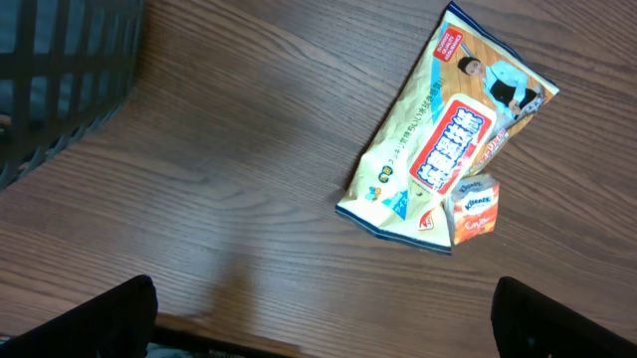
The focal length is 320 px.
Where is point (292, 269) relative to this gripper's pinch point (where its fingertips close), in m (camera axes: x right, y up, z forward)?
(-0.033, -0.073, 0.289)

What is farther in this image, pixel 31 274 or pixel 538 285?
pixel 538 285

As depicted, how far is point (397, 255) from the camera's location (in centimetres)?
39.3

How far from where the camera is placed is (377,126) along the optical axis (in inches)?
13.32

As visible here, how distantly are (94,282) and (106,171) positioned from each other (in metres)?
0.137

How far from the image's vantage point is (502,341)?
8.5cm

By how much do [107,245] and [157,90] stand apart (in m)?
0.179

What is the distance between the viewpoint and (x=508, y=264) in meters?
0.416

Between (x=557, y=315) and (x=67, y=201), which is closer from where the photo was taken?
(x=557, y=315)

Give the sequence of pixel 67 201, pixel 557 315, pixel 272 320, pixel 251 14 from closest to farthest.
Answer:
pixel 557 315, pixel 251 14, pixel 67 201, pixel 272 320

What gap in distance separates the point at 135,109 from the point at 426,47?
28.8 centimetres

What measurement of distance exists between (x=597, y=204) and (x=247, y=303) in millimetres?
454

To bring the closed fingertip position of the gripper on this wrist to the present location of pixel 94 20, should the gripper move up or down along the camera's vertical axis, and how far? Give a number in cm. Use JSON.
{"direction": "up", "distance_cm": 13.1}

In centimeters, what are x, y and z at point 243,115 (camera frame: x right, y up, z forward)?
(-7.6, 6.3, 32.0)

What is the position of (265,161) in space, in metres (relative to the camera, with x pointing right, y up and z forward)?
(-0.058, 0.019, 0.337)

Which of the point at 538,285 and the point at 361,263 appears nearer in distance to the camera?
the point at 361,263

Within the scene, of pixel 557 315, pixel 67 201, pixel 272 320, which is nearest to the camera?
pixel 557 315

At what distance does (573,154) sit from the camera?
14.73 inches

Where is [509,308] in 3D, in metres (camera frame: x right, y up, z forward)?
(0.048, -0.033, 0.082)

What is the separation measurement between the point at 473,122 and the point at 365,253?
187mm

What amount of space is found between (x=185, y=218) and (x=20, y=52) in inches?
9.08

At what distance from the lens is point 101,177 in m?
0.324

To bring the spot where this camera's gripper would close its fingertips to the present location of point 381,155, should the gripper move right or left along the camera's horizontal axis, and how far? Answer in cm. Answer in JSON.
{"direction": "right", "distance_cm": 6.4}

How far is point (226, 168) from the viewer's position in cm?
33.5

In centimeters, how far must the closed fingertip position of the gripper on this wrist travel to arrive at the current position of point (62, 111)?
18.8

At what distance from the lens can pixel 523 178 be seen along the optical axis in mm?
377

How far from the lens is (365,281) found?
1.317ft
